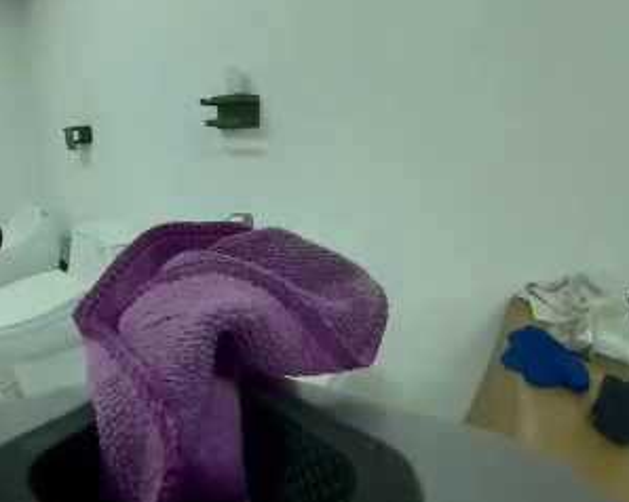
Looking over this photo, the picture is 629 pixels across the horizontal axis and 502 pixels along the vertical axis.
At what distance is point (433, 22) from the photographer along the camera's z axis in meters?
0.64

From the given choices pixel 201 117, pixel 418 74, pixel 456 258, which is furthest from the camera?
pixel 201 117

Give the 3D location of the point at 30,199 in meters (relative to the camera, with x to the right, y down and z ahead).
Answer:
(-2.232, -0.397, 1.857)

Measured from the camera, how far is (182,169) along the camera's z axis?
1105 mm

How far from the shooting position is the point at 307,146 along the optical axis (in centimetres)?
87.0

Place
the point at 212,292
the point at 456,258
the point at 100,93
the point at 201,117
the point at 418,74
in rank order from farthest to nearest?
the point at 100,93, the point at 201,117, the point at 456,258, the point at 418,74, the point at 212,292

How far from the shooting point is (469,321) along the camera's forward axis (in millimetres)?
810

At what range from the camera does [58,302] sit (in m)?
0.83

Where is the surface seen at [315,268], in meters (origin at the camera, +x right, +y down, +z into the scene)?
(0.000, 0.006, 0.109)

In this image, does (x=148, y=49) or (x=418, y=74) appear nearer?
(x=418, y=74)

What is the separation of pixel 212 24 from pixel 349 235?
2.637ft

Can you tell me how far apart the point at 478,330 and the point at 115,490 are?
2.895 feet

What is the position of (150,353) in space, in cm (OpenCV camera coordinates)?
(-4.2, 2.9, 7.6)

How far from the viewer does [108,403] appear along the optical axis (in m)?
0.07

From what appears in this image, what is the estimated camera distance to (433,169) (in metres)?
0.75

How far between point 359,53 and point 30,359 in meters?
1.41

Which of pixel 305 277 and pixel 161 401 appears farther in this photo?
pixel 305 277

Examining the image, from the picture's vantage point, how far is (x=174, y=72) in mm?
989

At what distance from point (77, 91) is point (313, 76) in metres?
1.46

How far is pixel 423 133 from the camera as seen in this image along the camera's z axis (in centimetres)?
73.8

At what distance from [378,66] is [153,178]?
0.97 metres

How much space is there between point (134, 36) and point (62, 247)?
5.068ft
